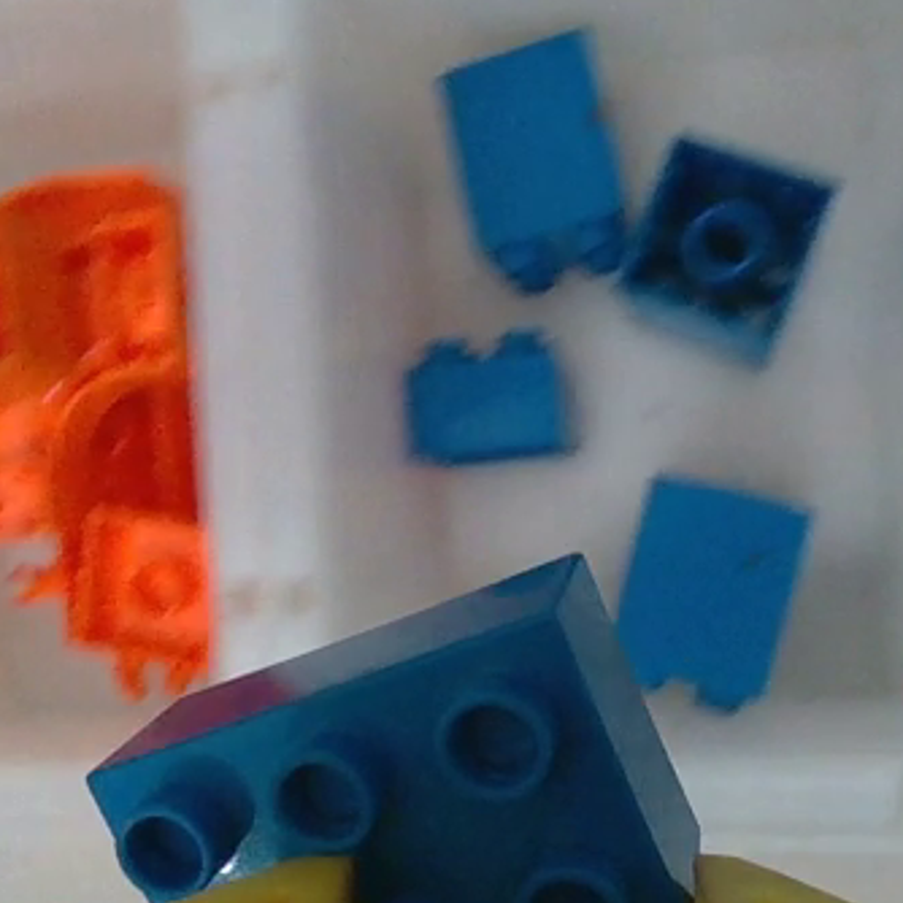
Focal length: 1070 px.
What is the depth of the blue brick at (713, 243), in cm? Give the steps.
True size ≈ 3.1 cm
Edges: (645, 218), (802, 277)
Size in the image = √((802 - 645)² + (277 - 218)²) = 168 px
Distance = focal length · true size / size in the image = 1070 · 3.1 / 168 = 19.7 cm
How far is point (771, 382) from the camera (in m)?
0.233
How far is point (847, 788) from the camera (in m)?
0.191
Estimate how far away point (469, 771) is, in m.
0.087
